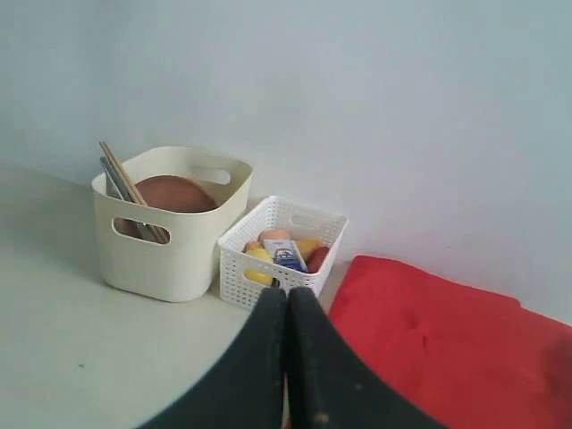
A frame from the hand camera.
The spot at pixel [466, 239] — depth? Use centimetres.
69.3 cm.

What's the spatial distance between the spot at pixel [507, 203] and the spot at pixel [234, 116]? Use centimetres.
44.3 cm.

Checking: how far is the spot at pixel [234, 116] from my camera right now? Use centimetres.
73.7 cm.

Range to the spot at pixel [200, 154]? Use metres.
0.765 m.

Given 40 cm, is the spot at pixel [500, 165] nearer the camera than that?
No.

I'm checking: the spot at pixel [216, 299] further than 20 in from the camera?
Yes.

